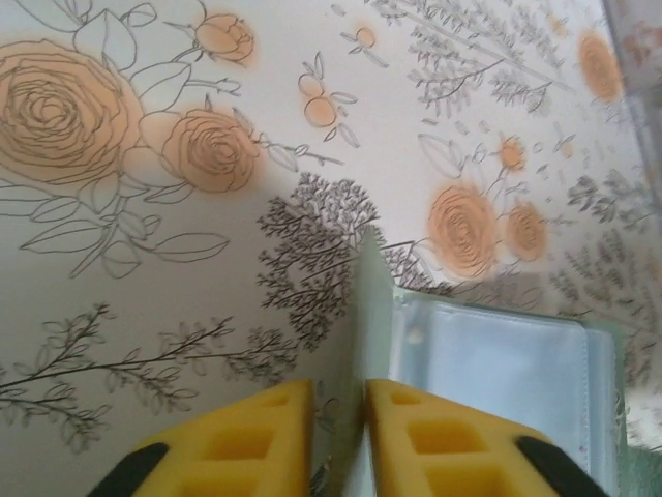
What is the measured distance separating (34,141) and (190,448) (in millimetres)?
89

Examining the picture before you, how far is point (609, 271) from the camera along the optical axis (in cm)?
22.2

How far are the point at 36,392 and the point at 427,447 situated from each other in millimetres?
90

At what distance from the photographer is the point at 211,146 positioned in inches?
4.87

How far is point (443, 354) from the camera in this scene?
14.6 cm

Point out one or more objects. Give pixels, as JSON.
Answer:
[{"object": "clear sleeves", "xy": [507, 362]}]

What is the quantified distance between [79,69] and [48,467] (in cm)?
10.1

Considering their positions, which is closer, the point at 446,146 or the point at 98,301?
the point at 98,301

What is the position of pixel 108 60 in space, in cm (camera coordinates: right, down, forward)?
(-6.4, -5.3, 11.3)

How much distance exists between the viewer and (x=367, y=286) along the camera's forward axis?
0.142 meters

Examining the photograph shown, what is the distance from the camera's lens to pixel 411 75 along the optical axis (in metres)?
0.170

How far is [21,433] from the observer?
0.092 m

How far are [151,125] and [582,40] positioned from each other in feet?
0.859

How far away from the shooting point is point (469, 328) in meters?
0.148

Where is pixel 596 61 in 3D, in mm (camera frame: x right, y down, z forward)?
(165, -118, 251)

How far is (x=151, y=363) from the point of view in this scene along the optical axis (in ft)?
0.351

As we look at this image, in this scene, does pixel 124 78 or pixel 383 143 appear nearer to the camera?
pixel 124 78
